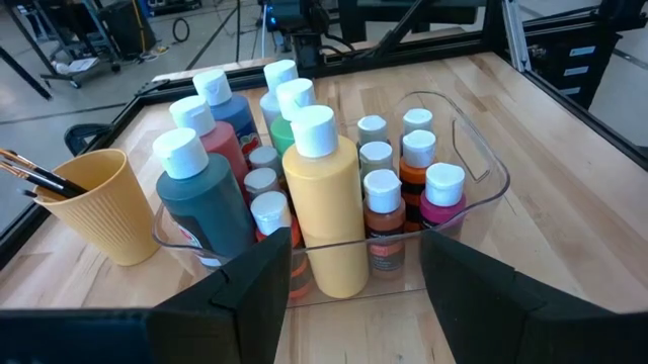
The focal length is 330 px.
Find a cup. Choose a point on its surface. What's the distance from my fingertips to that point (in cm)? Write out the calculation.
Where the fingertips would meet: pixel (357, 242), depth ≈ 11.0 cm
Cup: pixel (106, 213), depth ≈ 30.1 cm
Forward = object depth - fingertip depth = 30.1 - 11.0 = 19.1 cm
Right of the fingertips ≈ -21.4 cm
Down from the fingertips ≈ 0.8 cm
Total distance = √(forward² + right² + down²) = √(19.1² + (-21.4)² + 0.8²) = 28.7 cm
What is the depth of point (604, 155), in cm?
37.4
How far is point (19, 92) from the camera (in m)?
3.488
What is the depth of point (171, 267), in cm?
34.1
